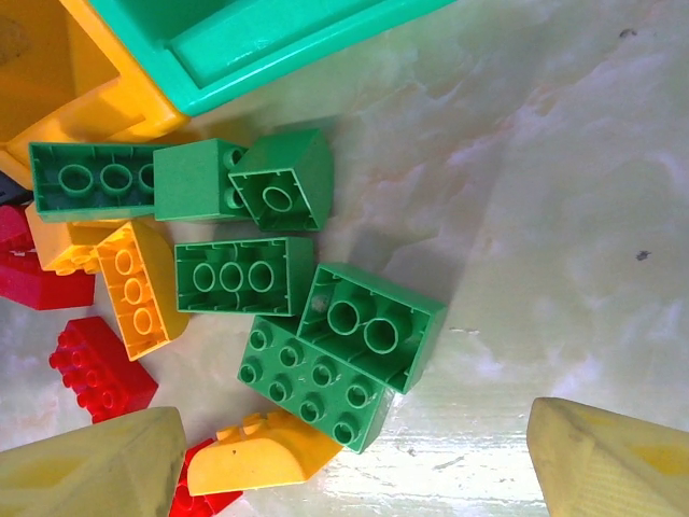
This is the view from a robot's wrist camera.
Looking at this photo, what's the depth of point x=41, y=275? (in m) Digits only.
0.234
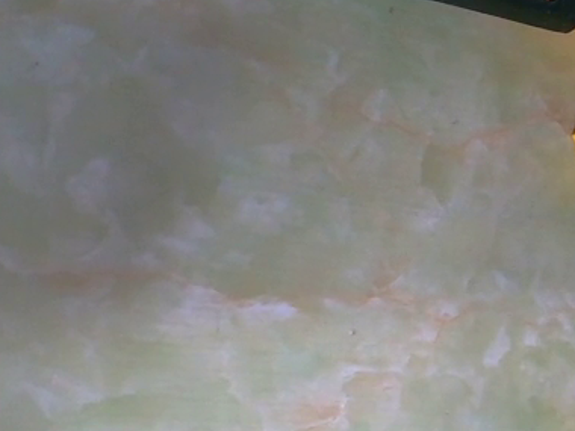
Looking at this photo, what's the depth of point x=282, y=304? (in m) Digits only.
0.183
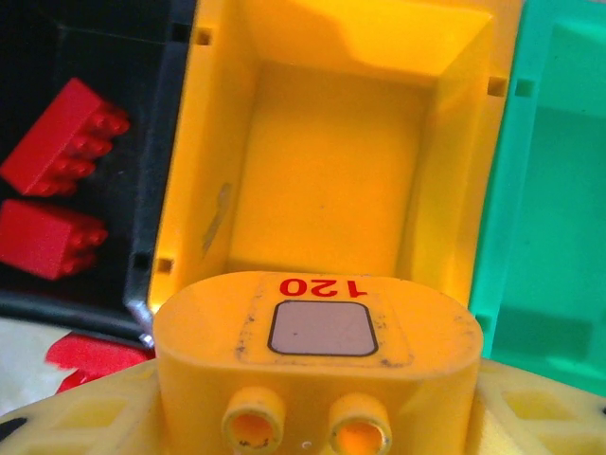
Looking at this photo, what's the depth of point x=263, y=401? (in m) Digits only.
0.053
